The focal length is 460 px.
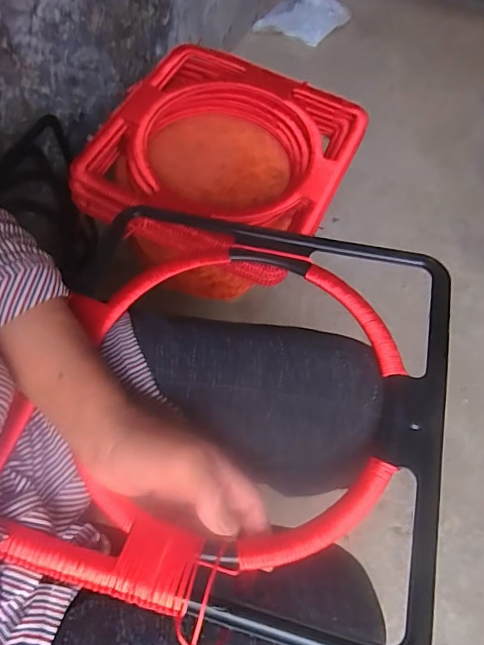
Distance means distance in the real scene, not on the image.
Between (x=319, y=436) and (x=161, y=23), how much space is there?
856 millimetres

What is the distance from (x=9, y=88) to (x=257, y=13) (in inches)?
39.92

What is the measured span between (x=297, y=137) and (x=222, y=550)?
580mm

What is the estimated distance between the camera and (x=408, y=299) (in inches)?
38.00

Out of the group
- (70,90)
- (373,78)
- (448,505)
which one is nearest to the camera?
(70,90)

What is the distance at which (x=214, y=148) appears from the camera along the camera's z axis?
0.716m

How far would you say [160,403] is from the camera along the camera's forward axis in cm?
36.2

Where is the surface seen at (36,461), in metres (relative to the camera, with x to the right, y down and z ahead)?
(-0.157, 0.106, 0.346)

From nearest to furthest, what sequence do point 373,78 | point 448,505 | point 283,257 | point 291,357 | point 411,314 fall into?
point 291,357 → point 283,257 → point 448,505 → point 411,314 → point 373,78

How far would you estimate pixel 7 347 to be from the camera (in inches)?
12.91

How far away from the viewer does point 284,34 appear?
50.51 inches

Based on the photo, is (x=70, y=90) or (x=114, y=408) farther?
(x=70, y=90)

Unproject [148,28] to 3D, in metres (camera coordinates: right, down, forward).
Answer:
(-0.172, -0.536, 0.821)

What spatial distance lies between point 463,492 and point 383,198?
23.66 inches

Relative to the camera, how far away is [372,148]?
1161mm

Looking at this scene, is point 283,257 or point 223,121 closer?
point 283,257

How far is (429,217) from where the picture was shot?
998mm

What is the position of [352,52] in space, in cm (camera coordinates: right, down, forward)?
(30.3, -74.8, 127.1)

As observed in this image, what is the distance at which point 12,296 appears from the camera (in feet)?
1.079

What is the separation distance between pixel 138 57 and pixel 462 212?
0.747 m

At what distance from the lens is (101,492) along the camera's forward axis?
1.066 ft

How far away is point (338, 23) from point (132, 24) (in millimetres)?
764

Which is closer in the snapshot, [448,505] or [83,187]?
[83,187]
